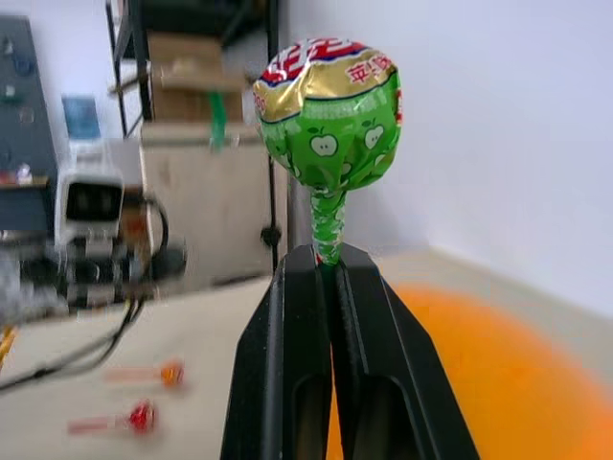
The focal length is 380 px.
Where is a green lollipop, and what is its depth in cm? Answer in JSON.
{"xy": [329, 93], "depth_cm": 6.8}
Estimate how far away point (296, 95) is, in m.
0.070
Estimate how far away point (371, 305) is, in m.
0.069
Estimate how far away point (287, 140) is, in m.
0.072
